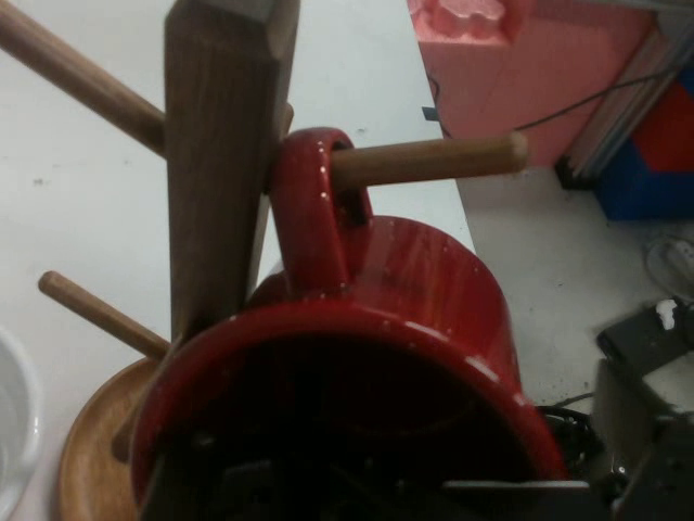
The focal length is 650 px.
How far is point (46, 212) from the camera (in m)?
0.48
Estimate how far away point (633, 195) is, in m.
1.35
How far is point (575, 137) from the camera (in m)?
1.38
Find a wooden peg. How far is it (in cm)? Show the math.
Location: (428, 162)
Endpoints: (332, 170), (527, 151)
Span in the image = sqrt((527 - 332)**2 + (170 - 151)**2) = 196 px
Actual span ~ 4.3 cm
Depth = focal length * actual span / span in the image = 650 * 4.3 / 196 = 14.3 cm
